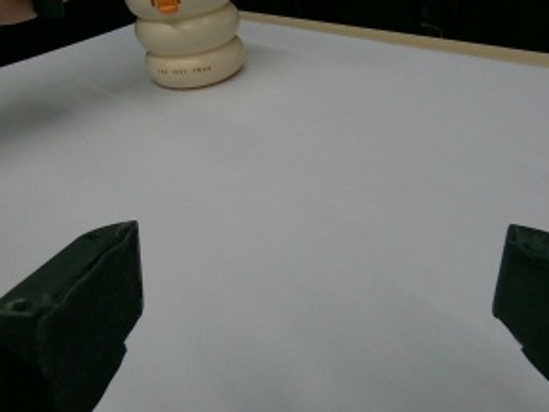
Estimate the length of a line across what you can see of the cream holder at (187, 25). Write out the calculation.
Real size: about 9.5 cm
Edges: (138, 38), (238, 22)
Size in pixels = sqrt((238 - 138)^2 + (38 - 22)^2) = 101 px
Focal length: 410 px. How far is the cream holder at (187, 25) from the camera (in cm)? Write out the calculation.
Depth = focal length * real size / size in pixels = 410 * 9.5 / 101 = 38.6 cm
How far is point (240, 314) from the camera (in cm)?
19.4
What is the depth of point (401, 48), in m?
0.425
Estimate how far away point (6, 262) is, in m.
0.244
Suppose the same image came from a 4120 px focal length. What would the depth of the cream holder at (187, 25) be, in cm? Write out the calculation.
Depth = focal length * real size / size in pixels = 4120 * 9.5 / 101 = 387.5 cm
